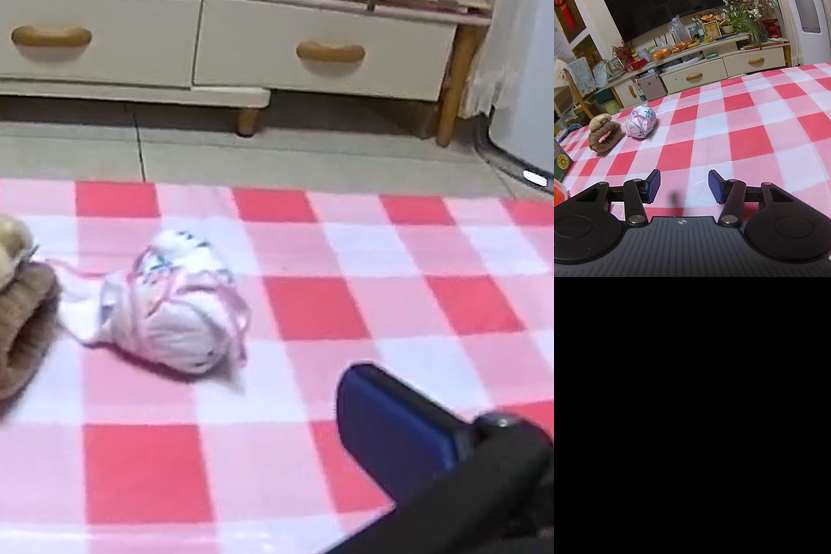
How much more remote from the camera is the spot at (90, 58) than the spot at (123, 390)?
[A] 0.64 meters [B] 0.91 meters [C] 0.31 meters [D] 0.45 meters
[B] 0.91 meters
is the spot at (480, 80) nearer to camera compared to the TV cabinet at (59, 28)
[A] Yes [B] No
[B] No
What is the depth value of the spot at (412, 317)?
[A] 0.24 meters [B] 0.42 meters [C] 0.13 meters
[B] 0.42 meters
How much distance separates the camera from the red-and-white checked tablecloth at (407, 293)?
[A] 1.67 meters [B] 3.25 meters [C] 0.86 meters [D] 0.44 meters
[D] 0.44 meters
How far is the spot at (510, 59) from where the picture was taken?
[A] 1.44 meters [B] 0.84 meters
[A] 1.44 meters
